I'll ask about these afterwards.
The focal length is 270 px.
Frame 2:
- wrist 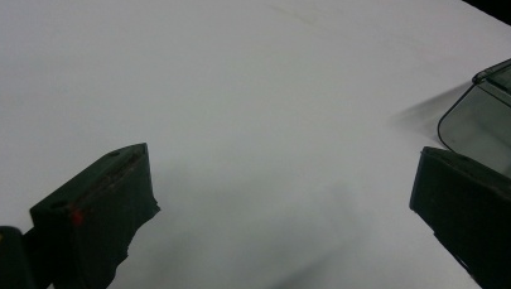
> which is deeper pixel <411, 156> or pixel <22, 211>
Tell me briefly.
Pixel <411, 156> is the more distant one.
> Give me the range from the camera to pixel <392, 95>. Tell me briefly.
Around 22.6cm.
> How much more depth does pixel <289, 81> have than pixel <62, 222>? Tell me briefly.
Pixel <289, 81> sits 15.2cm further back.
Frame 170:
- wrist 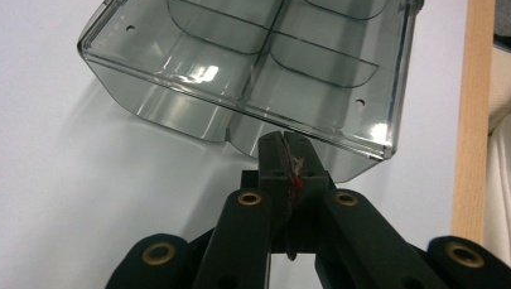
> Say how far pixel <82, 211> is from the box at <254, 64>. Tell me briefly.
That's roughly 11.8cm.
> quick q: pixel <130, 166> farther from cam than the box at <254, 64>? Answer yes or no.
No
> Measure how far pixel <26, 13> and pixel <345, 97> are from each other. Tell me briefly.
Roughly 19.8cm.
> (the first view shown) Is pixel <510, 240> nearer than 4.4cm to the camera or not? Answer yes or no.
No
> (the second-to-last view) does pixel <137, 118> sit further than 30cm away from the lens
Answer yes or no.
No
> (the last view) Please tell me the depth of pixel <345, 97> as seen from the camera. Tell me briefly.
It's 15.8cm away.
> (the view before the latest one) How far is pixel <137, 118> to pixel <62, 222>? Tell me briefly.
Looks like 10.4cm.
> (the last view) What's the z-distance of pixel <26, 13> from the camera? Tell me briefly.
16.6cm, roughly.
